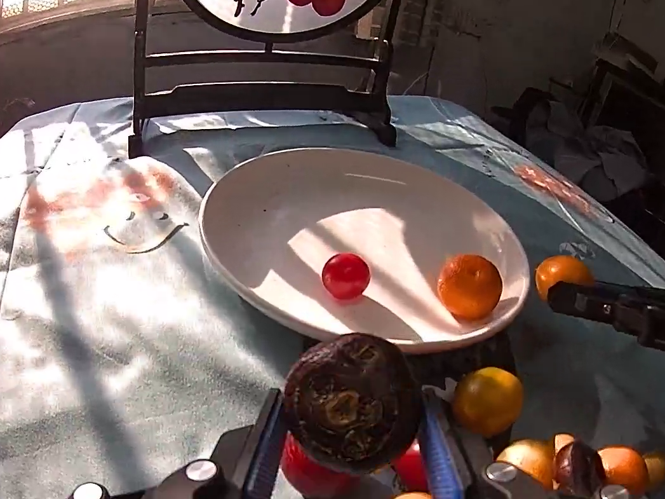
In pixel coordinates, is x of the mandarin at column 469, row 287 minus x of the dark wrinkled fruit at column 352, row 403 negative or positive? positive
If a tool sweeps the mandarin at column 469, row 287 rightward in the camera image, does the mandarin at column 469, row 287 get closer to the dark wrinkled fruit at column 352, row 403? no
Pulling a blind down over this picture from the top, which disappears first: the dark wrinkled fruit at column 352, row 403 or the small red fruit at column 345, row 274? the small red fruit
